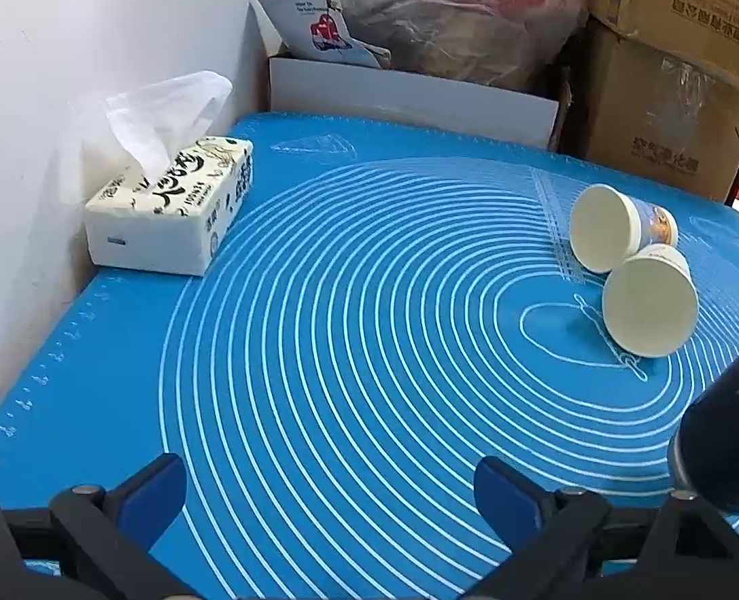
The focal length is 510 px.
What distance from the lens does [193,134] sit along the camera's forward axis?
353 mm

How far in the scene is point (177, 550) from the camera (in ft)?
0.611

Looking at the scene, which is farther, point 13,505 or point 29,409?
point 29,409

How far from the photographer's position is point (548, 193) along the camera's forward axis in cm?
49.1

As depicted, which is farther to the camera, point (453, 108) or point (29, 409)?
point (453, 108)

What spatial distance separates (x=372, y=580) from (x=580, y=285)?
10.86 inches

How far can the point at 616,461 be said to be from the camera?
0.246 m

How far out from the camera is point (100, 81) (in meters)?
0.304

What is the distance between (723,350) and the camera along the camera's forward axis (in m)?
0.330

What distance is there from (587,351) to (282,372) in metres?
0.196

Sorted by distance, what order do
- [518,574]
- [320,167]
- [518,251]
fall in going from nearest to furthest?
1. [518,574]
2. [518,251]
3. [320,167]

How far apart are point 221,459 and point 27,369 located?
0.141 metres

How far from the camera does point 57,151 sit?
277 mm

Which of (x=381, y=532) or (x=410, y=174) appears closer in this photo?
(x=381, y=532)

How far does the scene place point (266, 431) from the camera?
0.242 m

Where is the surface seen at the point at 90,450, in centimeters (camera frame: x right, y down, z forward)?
(-14.0, 7.4, 21.8)

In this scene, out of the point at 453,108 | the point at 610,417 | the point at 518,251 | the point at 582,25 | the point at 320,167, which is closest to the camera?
the point at 610,417

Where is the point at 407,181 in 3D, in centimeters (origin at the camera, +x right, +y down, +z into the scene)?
(3.7, -11.3, 47.3)

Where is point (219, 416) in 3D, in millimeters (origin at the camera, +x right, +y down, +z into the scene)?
(-77, 59, 246)

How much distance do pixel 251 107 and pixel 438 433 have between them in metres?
0.527

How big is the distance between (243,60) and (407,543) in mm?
568

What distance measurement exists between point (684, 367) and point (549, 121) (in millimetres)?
369

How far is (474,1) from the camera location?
0.559 metres
